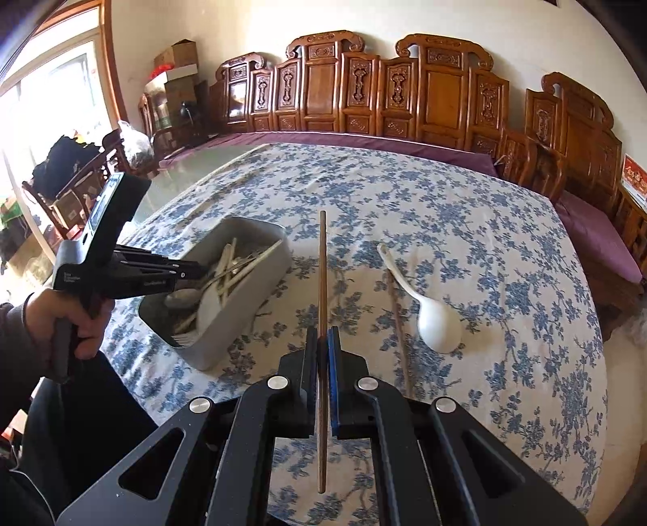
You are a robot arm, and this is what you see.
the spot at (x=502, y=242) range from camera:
35.3 centimetres
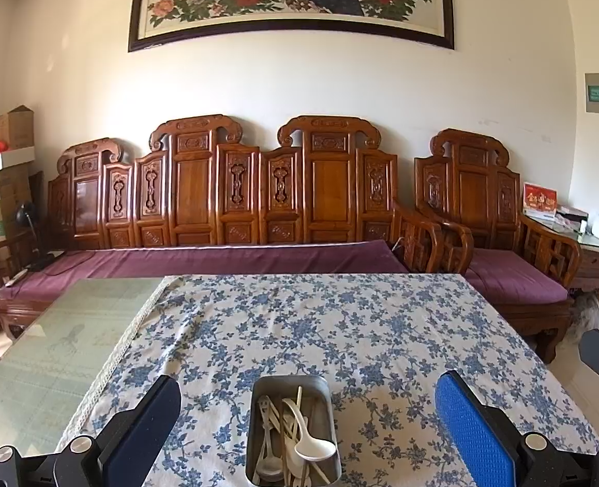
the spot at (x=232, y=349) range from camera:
63.0 centimetres
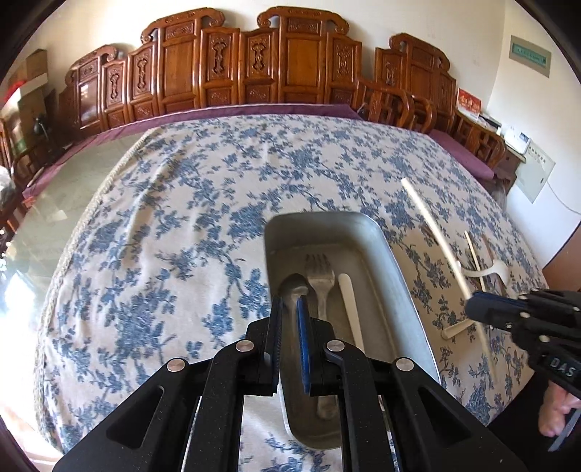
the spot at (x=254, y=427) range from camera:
14.0 centimetres
